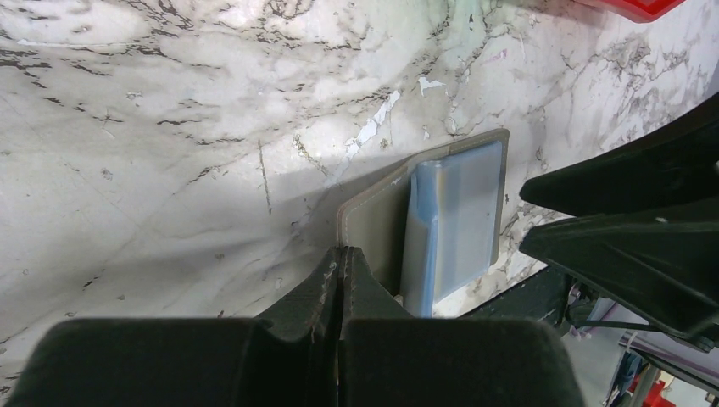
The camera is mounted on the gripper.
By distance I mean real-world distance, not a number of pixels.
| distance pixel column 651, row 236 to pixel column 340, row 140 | 14.5 cm |
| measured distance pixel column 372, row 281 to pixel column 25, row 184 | 10.5 cm |
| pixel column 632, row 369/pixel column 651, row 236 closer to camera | pixel column 651, row 236 |
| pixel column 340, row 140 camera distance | 16.9 cm |
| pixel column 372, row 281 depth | 10.2 cm |
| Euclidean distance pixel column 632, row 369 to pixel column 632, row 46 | 86.6 cm |
